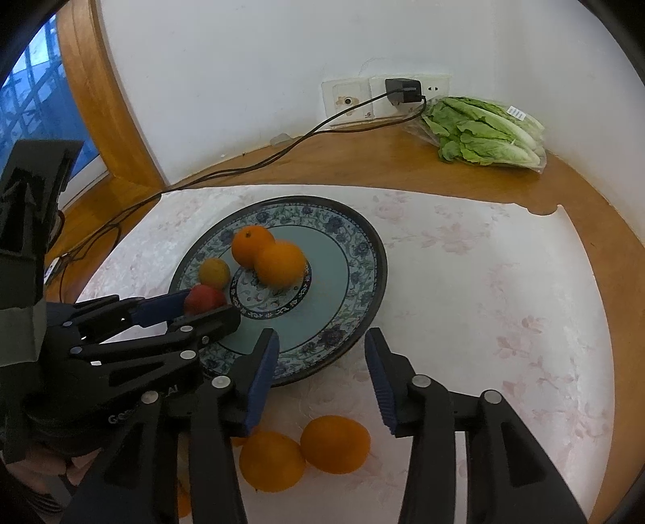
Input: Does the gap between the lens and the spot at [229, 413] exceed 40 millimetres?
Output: Yes.
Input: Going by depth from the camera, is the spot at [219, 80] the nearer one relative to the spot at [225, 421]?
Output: No.
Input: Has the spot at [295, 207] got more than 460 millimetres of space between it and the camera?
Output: No.
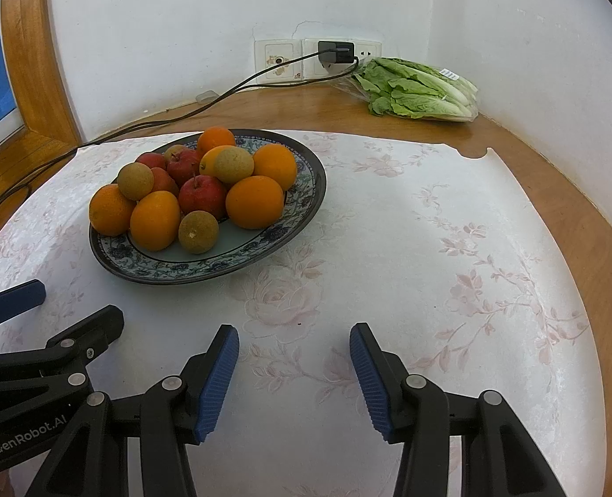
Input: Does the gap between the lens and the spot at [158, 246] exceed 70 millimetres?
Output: Yes.
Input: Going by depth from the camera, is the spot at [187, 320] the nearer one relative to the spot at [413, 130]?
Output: Yes.
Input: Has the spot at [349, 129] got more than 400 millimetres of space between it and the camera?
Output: No.
